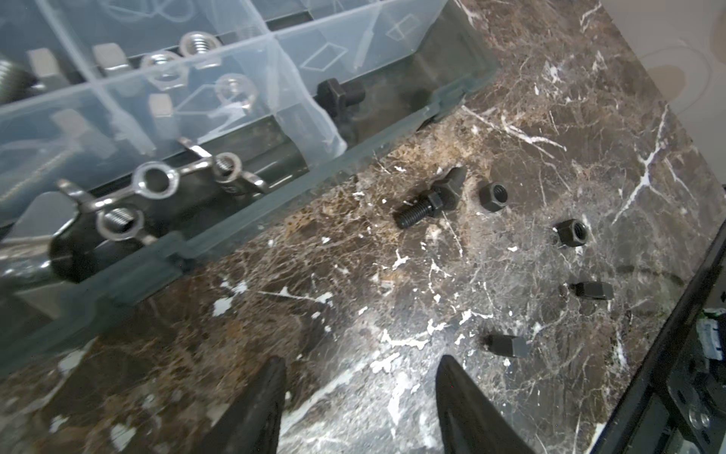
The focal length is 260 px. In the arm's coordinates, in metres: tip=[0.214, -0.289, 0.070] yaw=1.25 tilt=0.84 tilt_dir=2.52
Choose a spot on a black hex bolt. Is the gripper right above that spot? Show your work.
Black hex bolt: pixel (573, 233)
Going straight down, the gripper lands at: (328, 350)
Offset right in the picture ≈ 0.212 m
Offset up in the picture ≈ 0.080 m
Picture right, in the arm's axes = (cos(yaw), sin(yaw)) = (cos(1.25), sin(1.25)) = (0.315, 0.949)
Picture up, in the arm's axes = (-sin(yaw), cos(yaw)) = (-0.949, 0.315)
Move = offset right · picture right + offset up · picture up = 0.212 · (0.315, 0.949) + 0.080 · (-0.949, 0.315) = (-0.009, 0.226) m
Target = tip + move = (0.214, -0.289) + (-0.009, 0.226) = (0.205, -0.063) m
Distance to move = √((-0.009)² + 0.226²) = 0.226 m
Lined up (within 0.02 m)? 0.226 ≥ 0.02, so no
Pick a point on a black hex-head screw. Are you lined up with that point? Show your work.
Black hex-head screw: pixel (492, 194)
Going straight down, the gripper lands at: (328, 350)
Offset right in the picture ≈ 0.128 m
Offset up in the picture ≈ 0.104 m
Picture right, in the arm's axes = (cos(yaw), sin(yaw)) = (cos(1.25), sin(1.25)) = (0.315, 0.949)
Picture up, in the arm's axes = (-sin(yaw), cos(yaw)) = (-0.949, 0.315)
Move = offset right · picture right + offset up · picture up = 0.128 · (0.315, 0.949) + 0.104 · (-0.949, 0.315) = (-0.058, 0.154) m
Target = tip + move = (0.214, -0.289) + (-0.058, 0.154) = (0.156, -0.135) m
Distance to move = √((-0.058)² + 0.154²) = 0.165 m
Lined up (within 0.02 m)? 0.165 ≥ 0.02, so no
